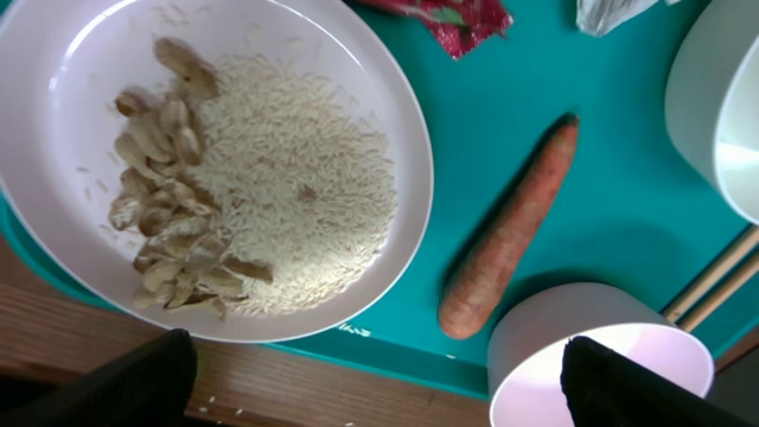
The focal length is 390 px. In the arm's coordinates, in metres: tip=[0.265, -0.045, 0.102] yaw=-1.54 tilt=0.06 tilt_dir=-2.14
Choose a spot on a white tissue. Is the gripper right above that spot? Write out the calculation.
White tissue: pixel (601, 23)
Going straight down, the gripper lands at: (368, 183)
Gap right in the picture: about 0.091 m
Gap up in the picture: about 0.071 m
Picture right, in the arm's axes = (cos(yaw), sin(yaw)) = (cos(-1.54), sin(-1.54)) = (0.031, -1.000)
Picture up, in the arm's axes = (-sin(yaw), cos(yaw)) = (1.000, 0.031)
Move = gap right * picture right + gap up * picture up = 0.091 * (0.031, -1.000) + 0.071 * (1.000, 0.031) = (0.074, -0.089) m
Target = tip + move = (0.265, -0.045) + (0.074, -0.089) = (0.339, -0.134) m
Length of the move = sqrt(0.074^2 + (-0.089)^2) = 0.116 m
Lined up (within 0.02 m)? 0.116 >= 0.02, so no
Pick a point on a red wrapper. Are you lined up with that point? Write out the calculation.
Red wrapper: pixel (463, 21)
Going straight down, the gripper lands at: (368, 183)
Gap right in the picture: about 0.035 m
Gap up in the picture: about 0.071 m
Picture right, in the arm's axes = (cos(yaw), sin(yaw)) = (cos(-1.54), sin(-1.54)) = (0.031, -1.000)
Picture up, in the arm's axes = (-sin(yaw), cos(yaw)) = (1.000, 0.031)
Move = gap right * picture right + gap up * picture up = 0.035 * (0.031, -1.000) + 0.071 * (1.000, 0.031) = (0.072, -0.033) m
Target = tip + move = (0.265, -0.045) + (0.072, -0.033) = (0.337, -0.078) m
Length of the move = sqrt(0.072^2 + (-0.033)^2) = 0.079 m
Lined up (within 0.02 m)? 0.079 >= 0.02, so no
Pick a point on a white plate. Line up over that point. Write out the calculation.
White plate: pixel (75, 42)
Going straight down, the gripper lands at: (368, 183)
Gap right in the picture: about -0.110 m
Gap up in the picture: about 0.063 m
Picture right, in the arm's axes = (cos(yaw), sin(yaw)) = (cos(-1.54), sin(-1.54)) = (0.031, -1.000)
Picture up, in the arm's axes = (-sin(yaw), cos(yaw)) = (1.000, 0.031)
Move = gap right * picture right + gap up * picture up = -0.110 * (0.031, -1.000) + 0.063 * (1.000, 0.031) = (0.060, 0.112) m
Target = tip + move = (0.265, -0.045) + (0.060, 0.112) = (0.325, 0.067) m
Length of the move = sqrt(0.060^2 + 0.112^2) = 0.127 m
Lined up before the move (within 0.02 m)? 0.127 >= 0.02, so no
